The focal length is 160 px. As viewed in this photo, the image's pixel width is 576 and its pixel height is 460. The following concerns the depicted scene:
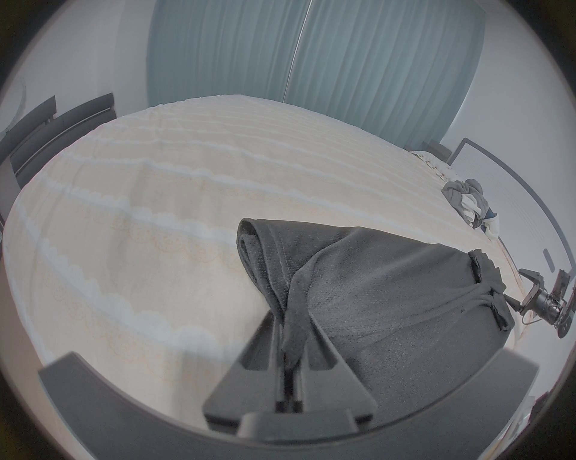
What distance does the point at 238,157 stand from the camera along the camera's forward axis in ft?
0.67

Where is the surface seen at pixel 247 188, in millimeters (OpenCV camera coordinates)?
(-43, -45, 163)

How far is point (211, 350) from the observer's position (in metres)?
0.07

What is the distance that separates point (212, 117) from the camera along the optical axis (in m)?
0.33

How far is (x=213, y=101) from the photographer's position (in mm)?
537

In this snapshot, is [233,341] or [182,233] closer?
[233,341]

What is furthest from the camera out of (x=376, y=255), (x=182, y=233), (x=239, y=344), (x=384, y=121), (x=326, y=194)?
(x=384, y=121)

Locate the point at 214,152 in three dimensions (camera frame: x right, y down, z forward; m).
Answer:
(-0.105, -0.113, 0.199)

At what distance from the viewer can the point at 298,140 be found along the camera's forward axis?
31.4 centimetres

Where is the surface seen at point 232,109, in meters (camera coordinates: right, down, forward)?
(-0.191, -0.424, 0.443)

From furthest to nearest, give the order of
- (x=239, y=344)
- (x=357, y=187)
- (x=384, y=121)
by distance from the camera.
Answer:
(x=384, y=121)
(x=357, y=187)
(x=239, y=344)

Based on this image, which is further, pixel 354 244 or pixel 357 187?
pixel 357 187

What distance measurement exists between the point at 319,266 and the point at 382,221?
0.429 ft

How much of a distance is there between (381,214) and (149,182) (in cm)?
28.9

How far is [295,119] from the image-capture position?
1.692ft

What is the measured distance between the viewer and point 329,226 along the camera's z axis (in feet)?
0.45

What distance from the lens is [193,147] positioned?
19.7cm

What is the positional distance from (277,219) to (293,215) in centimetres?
1.7

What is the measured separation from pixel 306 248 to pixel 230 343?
0.262ft

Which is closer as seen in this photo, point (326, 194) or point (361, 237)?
point (361, 237)

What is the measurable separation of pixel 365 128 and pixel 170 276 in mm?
1764

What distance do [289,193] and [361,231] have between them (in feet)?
0.29

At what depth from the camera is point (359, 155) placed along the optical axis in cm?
36.6
